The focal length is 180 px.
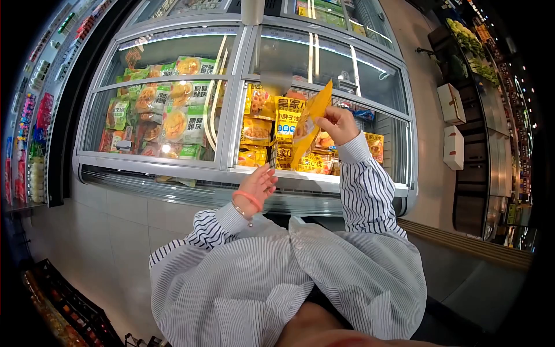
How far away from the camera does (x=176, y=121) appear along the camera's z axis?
2.168 ft

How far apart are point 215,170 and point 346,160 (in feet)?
1.22

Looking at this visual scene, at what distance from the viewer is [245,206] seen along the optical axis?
0.35m

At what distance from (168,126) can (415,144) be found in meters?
1.12

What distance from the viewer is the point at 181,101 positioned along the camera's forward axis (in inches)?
26.37

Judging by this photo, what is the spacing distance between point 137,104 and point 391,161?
4.687 feet

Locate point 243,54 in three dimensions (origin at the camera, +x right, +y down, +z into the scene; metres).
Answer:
(-0.114, -0.432, 0.533)

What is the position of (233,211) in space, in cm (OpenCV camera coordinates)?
(-8.1, 7.6, 34.3)

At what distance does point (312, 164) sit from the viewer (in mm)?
848

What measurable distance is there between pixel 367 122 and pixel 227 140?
1000 millimetres

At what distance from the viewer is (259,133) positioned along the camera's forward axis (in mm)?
966

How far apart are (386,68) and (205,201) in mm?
1096

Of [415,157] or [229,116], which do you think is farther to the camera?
[415,157]

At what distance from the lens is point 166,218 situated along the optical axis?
1.31 m

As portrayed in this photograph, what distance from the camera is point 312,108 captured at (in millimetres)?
354

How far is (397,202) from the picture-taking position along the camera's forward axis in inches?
31.93

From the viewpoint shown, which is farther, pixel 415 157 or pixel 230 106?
pixel 415 157

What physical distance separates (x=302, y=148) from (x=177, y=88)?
69.2 centimetres

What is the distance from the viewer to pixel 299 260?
0.24m

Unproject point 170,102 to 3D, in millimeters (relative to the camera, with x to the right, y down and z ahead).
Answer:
(-489, -332, 684)
